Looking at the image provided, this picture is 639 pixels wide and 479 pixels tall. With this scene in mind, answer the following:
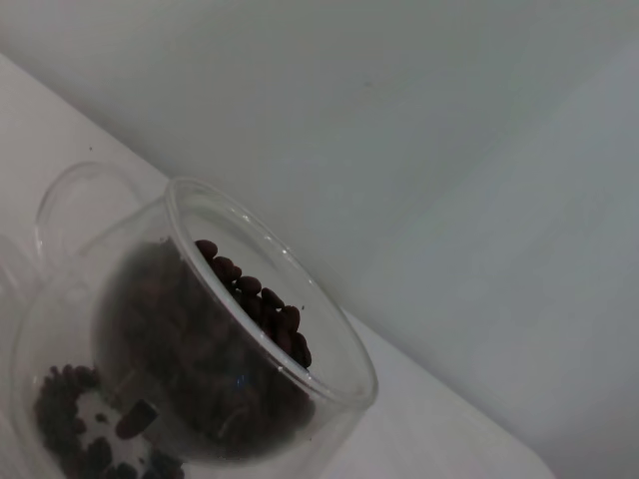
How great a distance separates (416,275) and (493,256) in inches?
3.14

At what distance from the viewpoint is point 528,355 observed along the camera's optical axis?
716mm

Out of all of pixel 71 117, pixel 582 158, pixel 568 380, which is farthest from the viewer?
pixel 568 380

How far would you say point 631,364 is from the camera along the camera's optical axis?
77.4cm

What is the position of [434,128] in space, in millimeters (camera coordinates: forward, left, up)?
(497, -99, 93)

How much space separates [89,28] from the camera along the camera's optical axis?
0.381 m

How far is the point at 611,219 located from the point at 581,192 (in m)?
0.058

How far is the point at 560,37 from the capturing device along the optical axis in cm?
47.6

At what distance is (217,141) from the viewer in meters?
0.452

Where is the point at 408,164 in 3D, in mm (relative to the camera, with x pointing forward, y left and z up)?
(512, -81, 66)

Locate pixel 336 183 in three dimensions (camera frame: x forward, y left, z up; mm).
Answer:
(504, -20, 49)

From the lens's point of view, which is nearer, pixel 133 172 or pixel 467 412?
pixel 133 172

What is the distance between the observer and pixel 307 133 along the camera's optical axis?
46.8cm

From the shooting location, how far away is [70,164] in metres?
0.367

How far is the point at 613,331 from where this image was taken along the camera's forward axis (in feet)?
2.373

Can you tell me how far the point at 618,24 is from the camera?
0.482 m

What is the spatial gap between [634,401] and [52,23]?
82.9 centimetres

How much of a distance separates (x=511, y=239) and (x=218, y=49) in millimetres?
343

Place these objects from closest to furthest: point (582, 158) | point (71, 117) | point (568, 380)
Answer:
1. point (71, 117)
2. point (582, 158)
3. point (568, 380)

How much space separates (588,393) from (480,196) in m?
0.394

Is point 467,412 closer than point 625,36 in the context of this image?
No

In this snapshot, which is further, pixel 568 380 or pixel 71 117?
pixel 568 380

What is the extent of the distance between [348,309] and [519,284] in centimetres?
18.6
